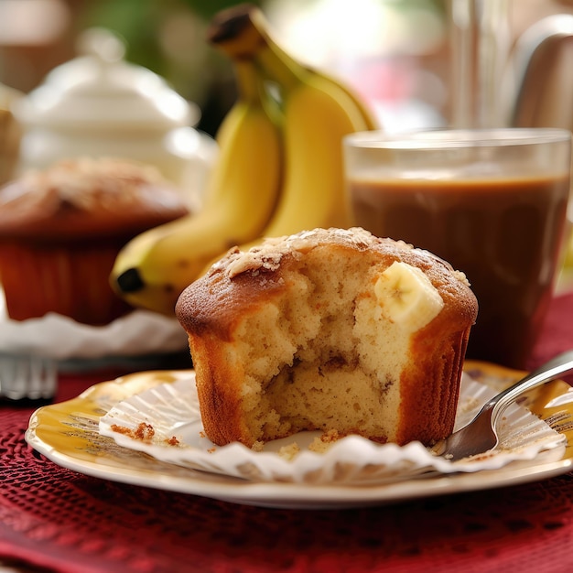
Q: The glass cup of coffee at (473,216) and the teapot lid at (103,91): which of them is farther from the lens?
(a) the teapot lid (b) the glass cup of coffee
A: (a)
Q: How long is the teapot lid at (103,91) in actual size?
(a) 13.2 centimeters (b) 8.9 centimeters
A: (b)
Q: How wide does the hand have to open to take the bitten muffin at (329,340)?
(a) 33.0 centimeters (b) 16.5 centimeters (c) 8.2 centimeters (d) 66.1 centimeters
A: (c)
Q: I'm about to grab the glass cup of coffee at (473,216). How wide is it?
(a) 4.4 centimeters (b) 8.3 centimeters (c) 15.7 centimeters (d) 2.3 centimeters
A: (b)
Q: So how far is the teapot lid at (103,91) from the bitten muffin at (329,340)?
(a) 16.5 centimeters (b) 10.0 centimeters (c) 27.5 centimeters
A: (c)
